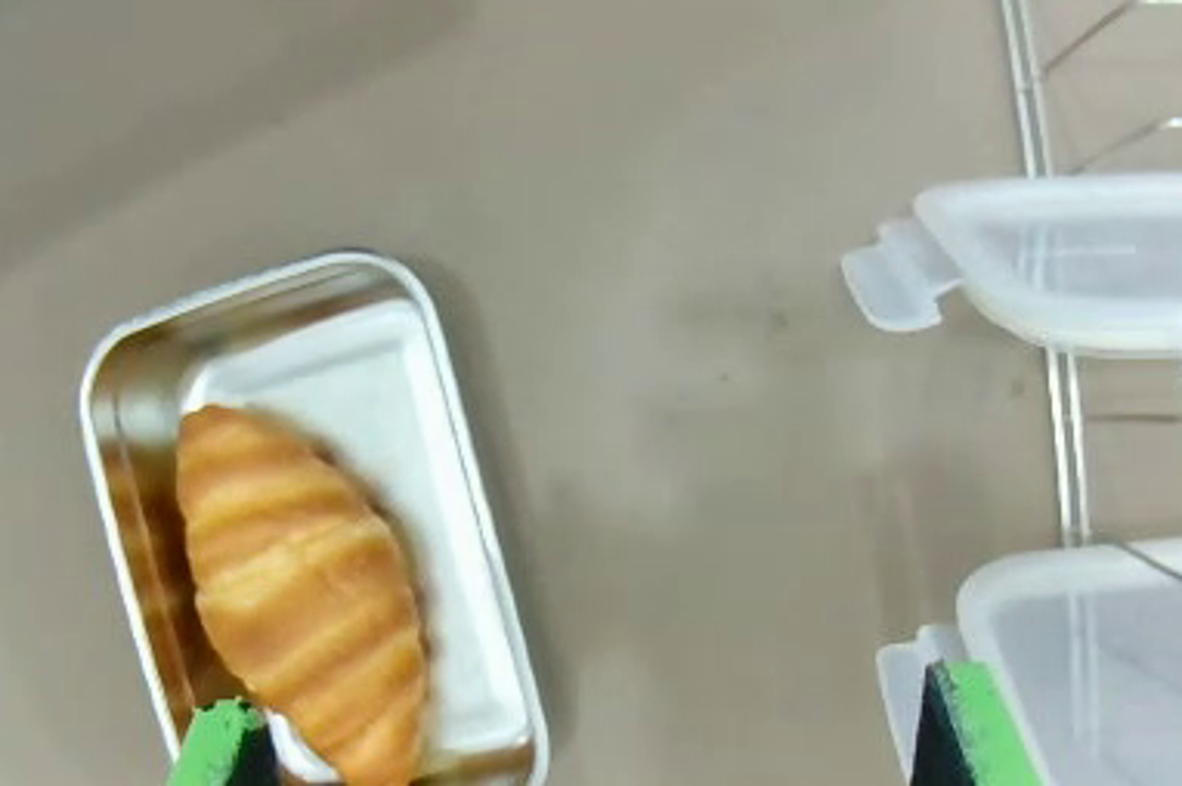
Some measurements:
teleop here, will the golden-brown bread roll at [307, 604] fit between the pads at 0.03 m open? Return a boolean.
false

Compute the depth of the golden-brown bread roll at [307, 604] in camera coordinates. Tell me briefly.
The golden-brown bread roll at [307, 604] is at a depth of 34.7 cm.

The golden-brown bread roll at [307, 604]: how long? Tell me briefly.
The maximum extent of the golden-brown bread roll at [307, 604] is roughly 11.9 cm.

